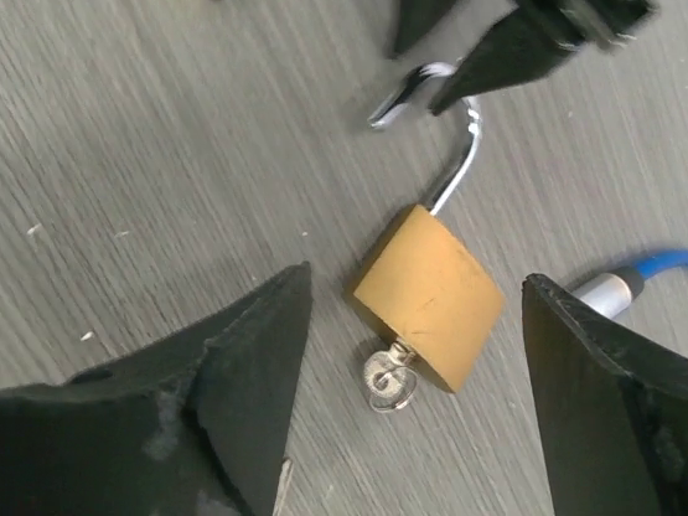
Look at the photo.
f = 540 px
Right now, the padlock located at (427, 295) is 7.2cm from the gripper tips.
